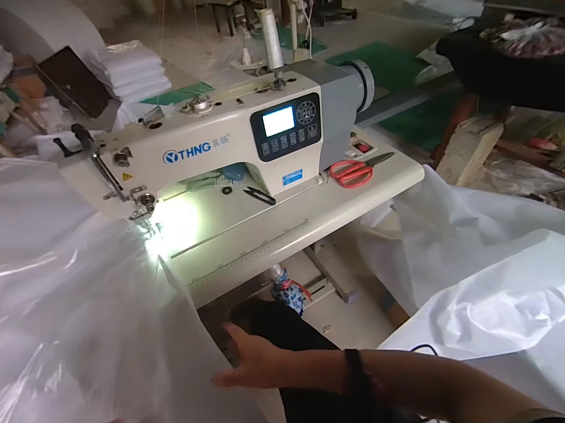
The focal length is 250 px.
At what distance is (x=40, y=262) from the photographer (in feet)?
1.415

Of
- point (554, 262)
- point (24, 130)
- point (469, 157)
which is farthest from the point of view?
point (24, 130)

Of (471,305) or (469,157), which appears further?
(469,157)

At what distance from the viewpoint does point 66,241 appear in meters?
0.511

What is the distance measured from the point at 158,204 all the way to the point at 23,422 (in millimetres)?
418

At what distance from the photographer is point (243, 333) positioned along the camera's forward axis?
437 mm

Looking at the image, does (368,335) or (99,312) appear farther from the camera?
(368,335)

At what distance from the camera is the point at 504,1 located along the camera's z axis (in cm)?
110.8

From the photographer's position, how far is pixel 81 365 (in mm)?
391

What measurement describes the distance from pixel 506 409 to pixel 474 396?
0.097ft

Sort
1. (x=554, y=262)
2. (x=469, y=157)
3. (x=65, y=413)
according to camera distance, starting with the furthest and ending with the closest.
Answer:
(x=469, y=157) > (x=554, y=262) > (x=65, y=413)

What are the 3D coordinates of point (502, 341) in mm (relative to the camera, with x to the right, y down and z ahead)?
(465, 275, 538)

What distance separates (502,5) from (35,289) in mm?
1842

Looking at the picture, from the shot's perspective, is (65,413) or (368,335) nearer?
(65,413)

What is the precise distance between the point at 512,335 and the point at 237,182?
0.700m

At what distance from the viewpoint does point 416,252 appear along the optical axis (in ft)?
2.186

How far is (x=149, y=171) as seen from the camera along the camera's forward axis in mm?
432

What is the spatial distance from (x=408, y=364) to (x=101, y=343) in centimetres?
46.8

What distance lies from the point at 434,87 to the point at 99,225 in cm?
178.3

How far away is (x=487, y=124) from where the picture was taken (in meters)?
1.283

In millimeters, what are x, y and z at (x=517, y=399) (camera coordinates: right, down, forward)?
(264, 212, 286)

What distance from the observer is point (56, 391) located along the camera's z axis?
388mm

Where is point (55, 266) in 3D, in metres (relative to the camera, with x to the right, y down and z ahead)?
(-0.418, 0.101, 0.470)
